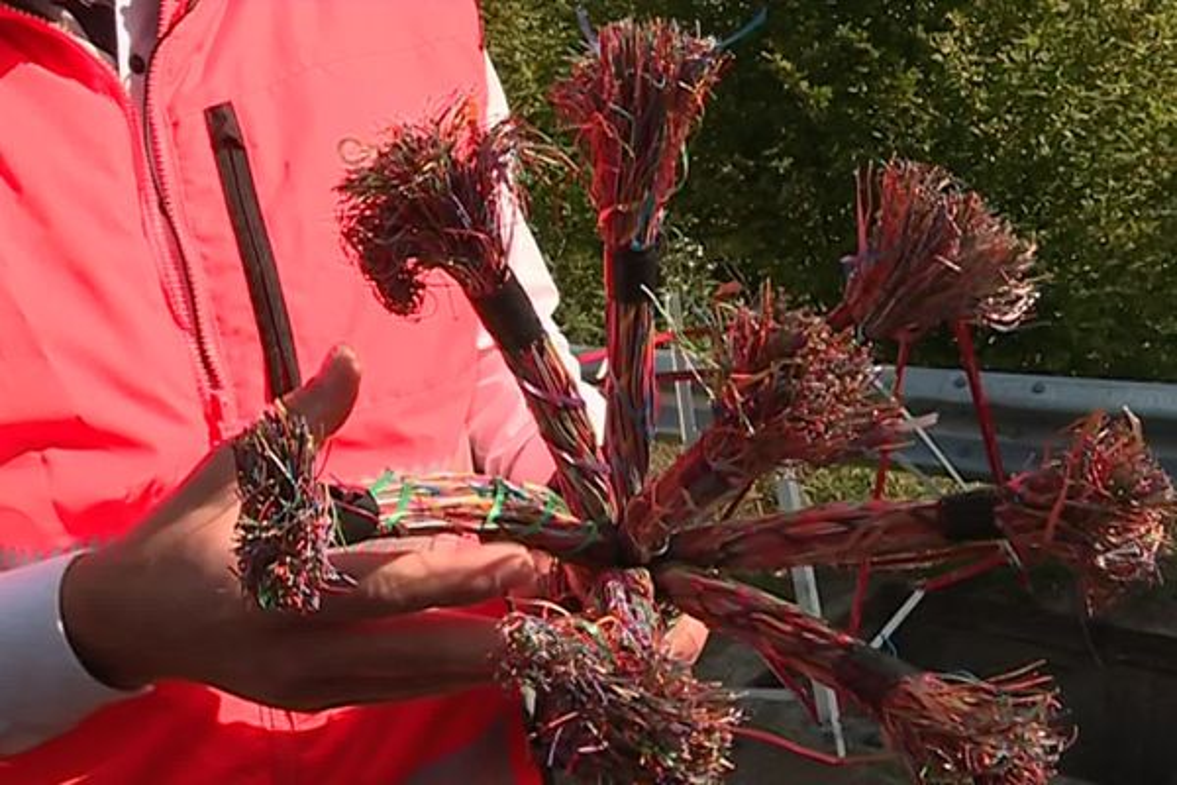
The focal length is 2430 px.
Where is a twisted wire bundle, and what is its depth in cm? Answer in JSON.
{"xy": [632, 197], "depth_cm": 94.0}
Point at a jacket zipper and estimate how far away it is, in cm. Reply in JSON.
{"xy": [255, 248], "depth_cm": 103.5}
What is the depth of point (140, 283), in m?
1.01
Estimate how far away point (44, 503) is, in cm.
96.6
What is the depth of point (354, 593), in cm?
89.1
